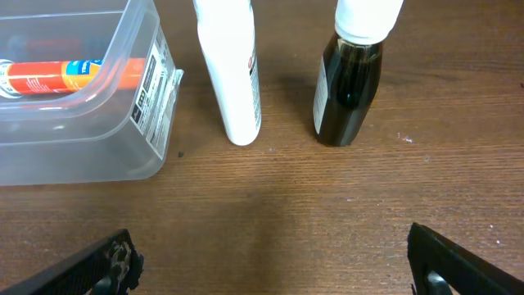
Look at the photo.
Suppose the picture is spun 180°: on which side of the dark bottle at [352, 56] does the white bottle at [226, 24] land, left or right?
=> right
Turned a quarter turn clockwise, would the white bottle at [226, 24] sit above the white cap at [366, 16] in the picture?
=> yes
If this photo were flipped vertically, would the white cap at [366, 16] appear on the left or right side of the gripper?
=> right
